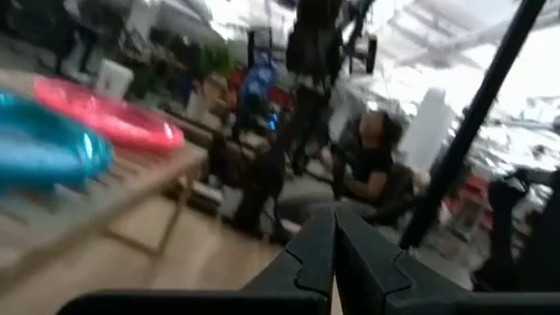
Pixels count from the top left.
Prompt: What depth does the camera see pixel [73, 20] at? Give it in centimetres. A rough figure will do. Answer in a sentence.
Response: The distance between the lens and pixel [73, 20] is 503 cm.

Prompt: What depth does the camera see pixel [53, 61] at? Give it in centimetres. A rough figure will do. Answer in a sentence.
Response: The distance between the lens and pixel [53, 61] is 504 cm.

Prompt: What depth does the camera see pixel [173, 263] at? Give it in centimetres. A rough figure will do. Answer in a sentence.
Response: The distance between the lens and pixel [173, 263] is 53 cm.

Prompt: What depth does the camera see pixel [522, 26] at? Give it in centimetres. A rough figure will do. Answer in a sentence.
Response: The distance between the lens and pixel [522, 26] is 70 cm.

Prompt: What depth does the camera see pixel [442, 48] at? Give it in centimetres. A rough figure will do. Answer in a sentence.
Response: The distance between the lens and pixel [442, 48] is 445 cm.

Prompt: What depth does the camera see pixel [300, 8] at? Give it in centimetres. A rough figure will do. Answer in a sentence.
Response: The distance between the lens and pixel [300, 8] is 50 cm.

